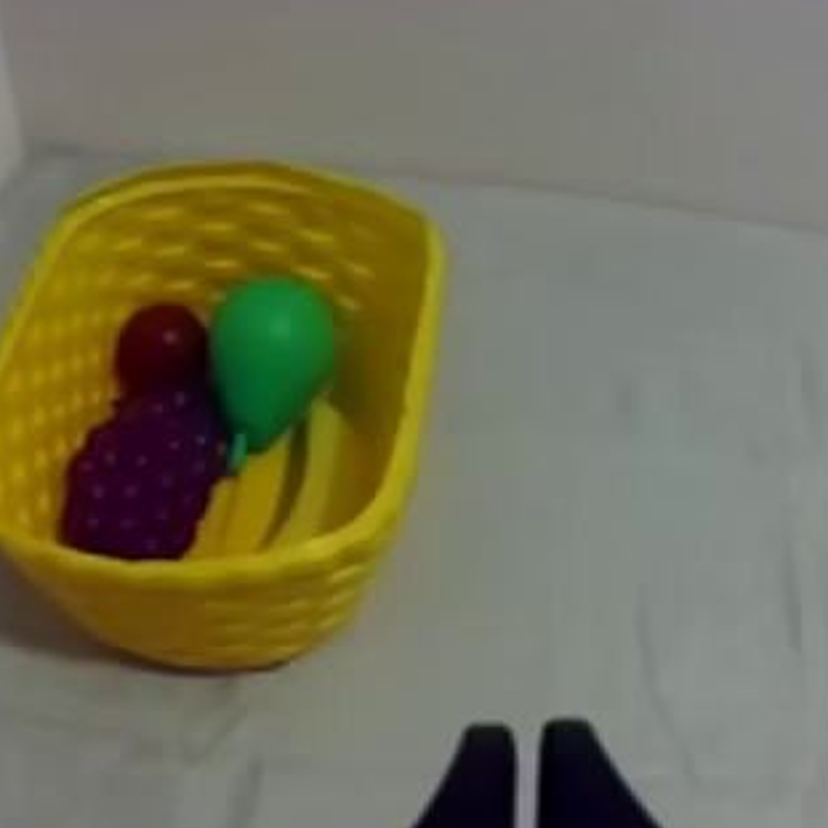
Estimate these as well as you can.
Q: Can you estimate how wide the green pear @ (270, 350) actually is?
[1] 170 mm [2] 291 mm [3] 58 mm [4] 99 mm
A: [3] 58 mm
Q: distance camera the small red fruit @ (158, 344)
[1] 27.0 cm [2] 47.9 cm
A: [2] 47.9 cm
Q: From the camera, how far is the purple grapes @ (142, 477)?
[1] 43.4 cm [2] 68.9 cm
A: [1] 43.4 cm
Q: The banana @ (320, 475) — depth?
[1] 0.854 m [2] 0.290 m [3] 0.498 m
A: [3] 0.498 m
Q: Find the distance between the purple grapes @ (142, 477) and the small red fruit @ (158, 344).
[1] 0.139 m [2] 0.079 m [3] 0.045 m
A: [2] 0.079 m
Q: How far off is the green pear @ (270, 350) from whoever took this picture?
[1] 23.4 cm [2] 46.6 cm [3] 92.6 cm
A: [2] 46.6 cm
